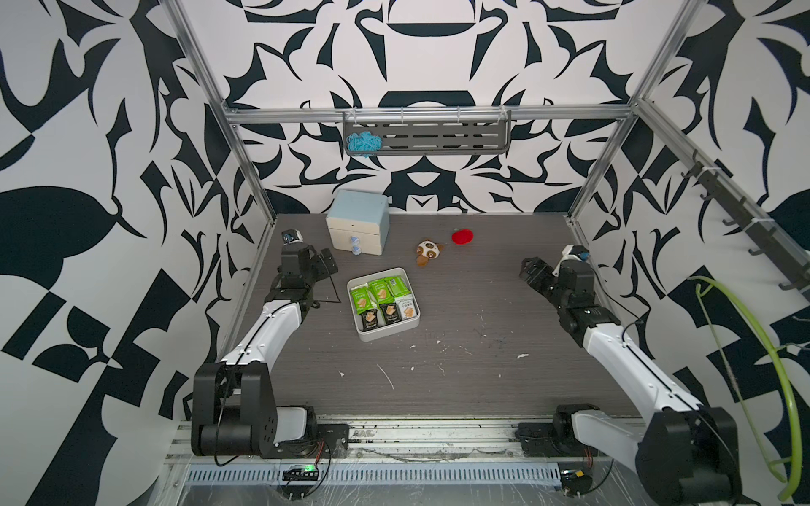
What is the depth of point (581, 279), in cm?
62.4
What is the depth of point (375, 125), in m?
0.986
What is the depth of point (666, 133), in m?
0.793
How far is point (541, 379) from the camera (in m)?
0.846
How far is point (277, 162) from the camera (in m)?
1.081
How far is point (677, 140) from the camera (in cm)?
76.7
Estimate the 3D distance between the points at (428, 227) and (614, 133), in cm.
65.9
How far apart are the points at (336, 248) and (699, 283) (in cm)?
98.8
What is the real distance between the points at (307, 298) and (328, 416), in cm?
35.4
